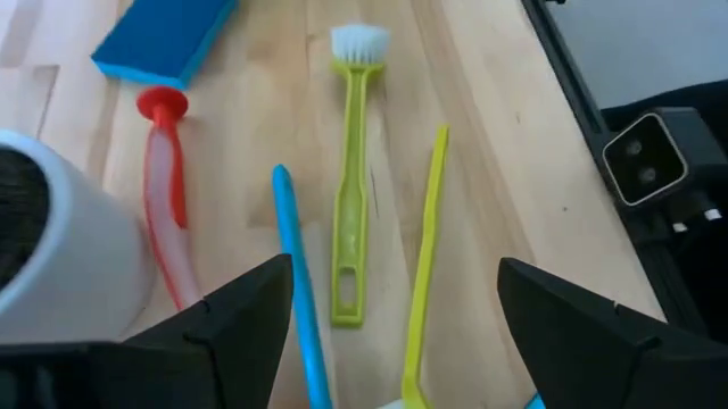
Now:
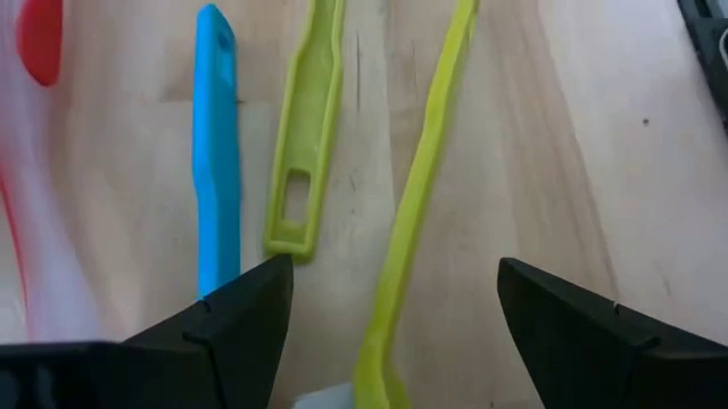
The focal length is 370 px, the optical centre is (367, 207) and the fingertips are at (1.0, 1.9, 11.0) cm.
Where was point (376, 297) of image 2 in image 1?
[406, 343]
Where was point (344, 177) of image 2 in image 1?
[374, 268]
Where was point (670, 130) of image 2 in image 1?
[582, 214]
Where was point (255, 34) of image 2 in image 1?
[303, 176]
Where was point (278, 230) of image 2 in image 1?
[339, 308]
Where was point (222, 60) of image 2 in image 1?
[288, 201]
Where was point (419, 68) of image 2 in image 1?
[414, 188]
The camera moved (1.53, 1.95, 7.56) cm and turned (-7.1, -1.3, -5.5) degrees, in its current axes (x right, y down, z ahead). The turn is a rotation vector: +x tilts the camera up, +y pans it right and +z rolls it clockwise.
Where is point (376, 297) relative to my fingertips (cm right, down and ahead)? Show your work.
Match in image 1: (406, 343)
Lens distortion: small
With the camera's turn undone = (406, 343) rotated by (7.1, 1.3, 5.5) degrees = (402, 297)
Parallax in x = 402 - 376 = 26 px
Pixels from centre = 402 - 367 = 35 px
Depth = (focal length · move right - pixels from centre · move ahead) / parallax = (370 · 1.53 - 35 · 7.56) / 26 = (566.1 - 264.6) / 26 = 301.5 / 26 = 11.6 cm
Right of the camera = (x - centre x) · depth / focal length = (376 - 367) · 11.6 / 370 = 0.3 cm
Down from the camera = (y - centre y) · depth / focal length = (297 - 207) · 11.6 / 370 = 2.8 cm
From the fingertips = (right, down, depth) - fingertips = (0.3, 2.8, 11.6) - (1.0, 1.9, 11.0) = (-0.7, 0.9, 0.6) cm
Between the fingers? maybe
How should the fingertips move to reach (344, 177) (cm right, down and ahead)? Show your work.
Match in image 1: (374, 268)
Lens distortion: small
With the camera's turn undone = (374, 268) rotated by (7.1, 1.3, 5.5) degrees = (379, 222)
Parallax in y = 222 - 177 = 45 px
Pixels from centre = 222 - 207 = 15 px
Depth = (focal length · move down - pixels from centre · move ahead) / parallax = (370 · 1.95 - 15 · 7.56) / 45 = (721.5 - 113.4) / 45 = 608.1 / 45 = 13.5 cm
Right of the camera = (x - centre x) · depth / focal length = (344 - 367) · 13.5 / 370 = -0.8 cm
Down from the camera = (y - centre y) · depth / focal length = (177 - 207) · 13.5 / 370 = -1.1 cm
From the fingertips = (right, down, depth) - fingertips = (-0.8, -1.1, 13.5) - (1.0, 1.9, 11.0) = (-1.8, -3.0, 2.5) cm
Between the fingers? no
